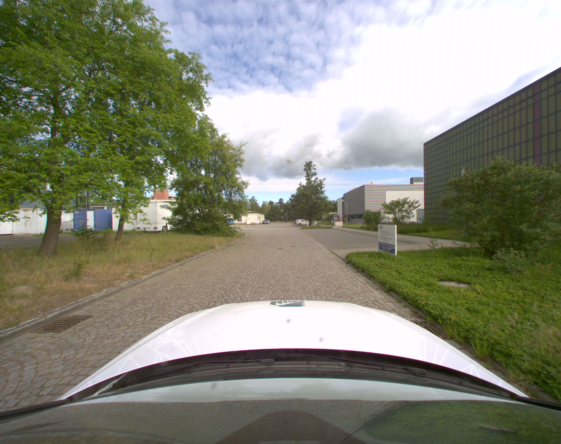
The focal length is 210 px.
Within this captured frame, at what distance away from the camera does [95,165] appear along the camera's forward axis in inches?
244

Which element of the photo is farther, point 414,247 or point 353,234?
point 353,234

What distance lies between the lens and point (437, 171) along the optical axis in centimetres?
2352

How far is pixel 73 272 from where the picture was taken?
5091 millimetres

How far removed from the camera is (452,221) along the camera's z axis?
7.57 meters

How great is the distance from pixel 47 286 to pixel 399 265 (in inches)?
335

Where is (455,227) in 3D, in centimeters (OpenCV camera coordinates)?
(654, 27, 804)

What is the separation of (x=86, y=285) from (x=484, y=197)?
11183 millimetres

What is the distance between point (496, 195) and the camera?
618 centimetres

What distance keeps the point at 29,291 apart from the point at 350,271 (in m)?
7.29

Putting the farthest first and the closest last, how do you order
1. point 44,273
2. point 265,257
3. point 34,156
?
point 265,257, point 34,156, point 44,273

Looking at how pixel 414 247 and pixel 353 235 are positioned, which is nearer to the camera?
pixel 414 247

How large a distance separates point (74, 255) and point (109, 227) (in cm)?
2335

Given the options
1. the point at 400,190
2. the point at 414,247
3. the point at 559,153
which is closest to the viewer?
the point at 414,247

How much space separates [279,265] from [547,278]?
6.33m

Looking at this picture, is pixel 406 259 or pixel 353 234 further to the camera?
pixel 353 234

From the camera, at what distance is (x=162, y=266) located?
682 centimetres

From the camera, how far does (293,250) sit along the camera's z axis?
10696 mm

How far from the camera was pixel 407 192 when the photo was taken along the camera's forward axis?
4538 centimetres

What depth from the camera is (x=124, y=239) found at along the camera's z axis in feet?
33.2

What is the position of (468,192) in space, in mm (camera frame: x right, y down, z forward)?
(5957, -893, 6797)

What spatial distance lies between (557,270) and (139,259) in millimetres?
11280

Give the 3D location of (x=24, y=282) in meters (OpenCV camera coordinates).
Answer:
(-5.36, 1.26, 4.33)
